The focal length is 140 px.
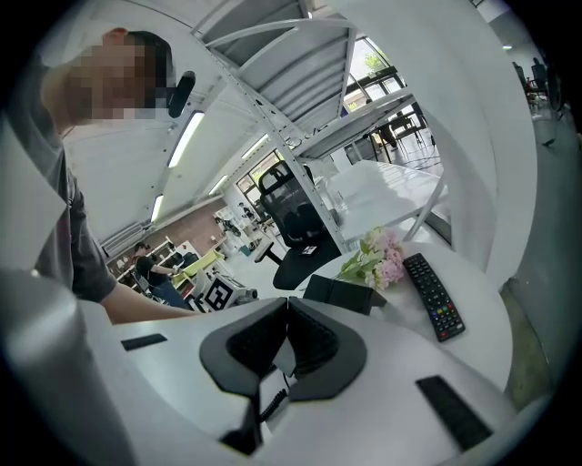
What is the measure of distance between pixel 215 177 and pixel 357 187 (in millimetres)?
4841

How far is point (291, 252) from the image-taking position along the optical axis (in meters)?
1.19

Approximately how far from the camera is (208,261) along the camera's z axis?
2584 millimetres

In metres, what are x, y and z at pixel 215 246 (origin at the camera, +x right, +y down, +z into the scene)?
(-2.764, 0.524, 4.536)

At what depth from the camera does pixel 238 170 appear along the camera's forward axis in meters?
4.52

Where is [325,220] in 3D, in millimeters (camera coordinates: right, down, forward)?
(124, -41, 506)

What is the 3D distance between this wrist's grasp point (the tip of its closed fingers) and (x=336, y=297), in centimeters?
13.7

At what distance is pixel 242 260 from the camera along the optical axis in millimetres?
3707

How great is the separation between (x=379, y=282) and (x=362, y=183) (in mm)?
1070

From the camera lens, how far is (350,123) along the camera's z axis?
0.38 metres

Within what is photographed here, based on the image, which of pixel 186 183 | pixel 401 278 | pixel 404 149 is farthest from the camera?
pixel 186 183

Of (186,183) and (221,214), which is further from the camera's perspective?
(221,214)

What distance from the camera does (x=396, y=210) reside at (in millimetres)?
509

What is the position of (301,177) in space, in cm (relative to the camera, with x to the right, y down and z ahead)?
(3.2, -18.7, 45.1)

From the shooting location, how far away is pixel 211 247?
4.47 metres

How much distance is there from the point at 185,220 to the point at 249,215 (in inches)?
94.44

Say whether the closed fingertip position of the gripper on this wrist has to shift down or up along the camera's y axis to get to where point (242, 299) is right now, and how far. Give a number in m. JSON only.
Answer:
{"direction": "down", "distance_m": 0.081}

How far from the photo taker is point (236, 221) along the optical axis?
4547mm

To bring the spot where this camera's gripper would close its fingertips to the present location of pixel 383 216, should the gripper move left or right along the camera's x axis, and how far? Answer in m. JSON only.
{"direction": "right", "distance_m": 0.411}

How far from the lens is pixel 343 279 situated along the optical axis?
329 mm

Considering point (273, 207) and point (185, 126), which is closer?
point (273, 207)

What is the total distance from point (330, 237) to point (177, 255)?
4.77 meters

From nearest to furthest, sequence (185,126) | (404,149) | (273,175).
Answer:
(273,175) → (185,126) → (404,149)

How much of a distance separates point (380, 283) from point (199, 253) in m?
5.28

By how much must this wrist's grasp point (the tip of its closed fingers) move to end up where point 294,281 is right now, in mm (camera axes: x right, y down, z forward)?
(20, 266, 735)

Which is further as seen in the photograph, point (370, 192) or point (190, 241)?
point (190, 241)

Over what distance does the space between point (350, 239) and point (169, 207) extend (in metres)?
5.39
